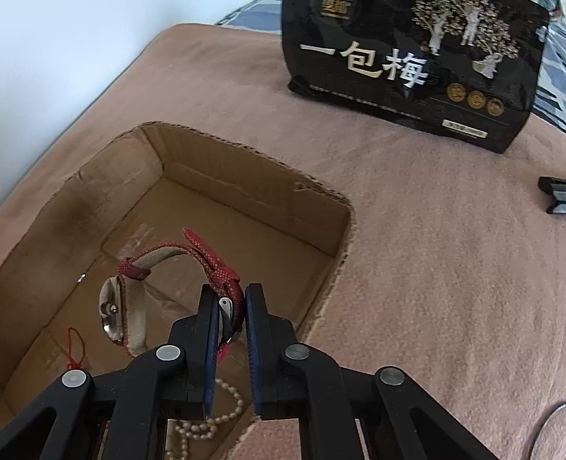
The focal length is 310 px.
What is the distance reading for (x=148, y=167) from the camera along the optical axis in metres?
0.221

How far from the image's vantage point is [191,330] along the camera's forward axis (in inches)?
3.54

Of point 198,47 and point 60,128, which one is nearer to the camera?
point 60,128

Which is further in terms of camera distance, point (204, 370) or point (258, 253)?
point (258, 253)

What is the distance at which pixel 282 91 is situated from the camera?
0.962ft

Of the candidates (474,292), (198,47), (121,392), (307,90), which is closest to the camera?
(121,392)

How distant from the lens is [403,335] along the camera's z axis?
0.578 feet

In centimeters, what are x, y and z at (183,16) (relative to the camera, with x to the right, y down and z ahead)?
(-14.6, -34.4, 38.8)

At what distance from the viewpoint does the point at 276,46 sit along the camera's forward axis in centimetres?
33.6

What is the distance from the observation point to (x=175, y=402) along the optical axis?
0.064m

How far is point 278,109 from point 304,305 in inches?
7.41

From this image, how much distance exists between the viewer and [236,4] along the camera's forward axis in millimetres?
476

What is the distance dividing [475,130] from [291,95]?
186 mm

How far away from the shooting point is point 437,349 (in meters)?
0.169

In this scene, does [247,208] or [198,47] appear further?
[198,47]

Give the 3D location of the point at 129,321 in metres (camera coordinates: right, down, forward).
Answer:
(-0.061, 0.039, 0.110)

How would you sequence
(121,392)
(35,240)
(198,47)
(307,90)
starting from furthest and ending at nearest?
(198,47) → (307,90) → (35,240) → (121,392)

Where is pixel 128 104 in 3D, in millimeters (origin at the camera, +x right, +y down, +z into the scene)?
(-177, -147, 305)

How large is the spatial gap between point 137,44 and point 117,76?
57 mm

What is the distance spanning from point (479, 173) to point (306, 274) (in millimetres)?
185

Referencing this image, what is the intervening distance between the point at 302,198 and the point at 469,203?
153mm

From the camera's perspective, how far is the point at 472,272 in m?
0.192

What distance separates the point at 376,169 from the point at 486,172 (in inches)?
4.45
